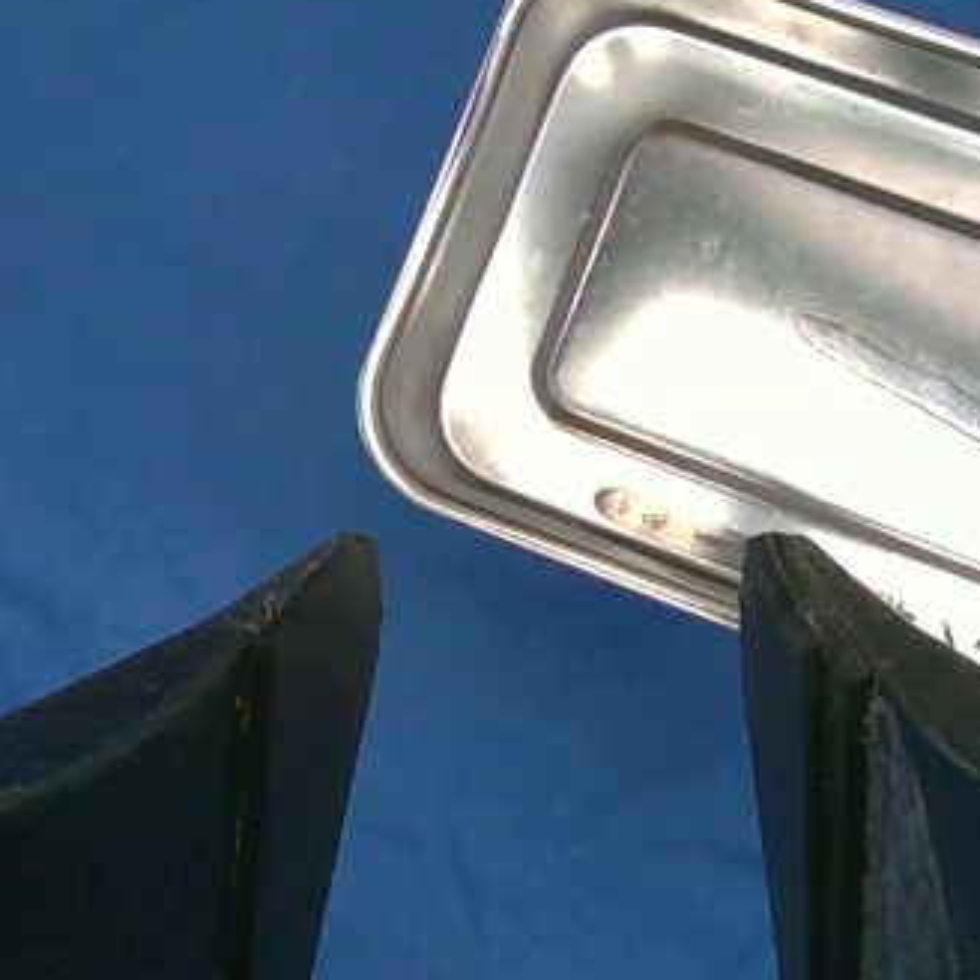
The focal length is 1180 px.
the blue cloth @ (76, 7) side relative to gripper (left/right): left
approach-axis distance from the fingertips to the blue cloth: 25.3 cm
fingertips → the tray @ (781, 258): 20.5 cm
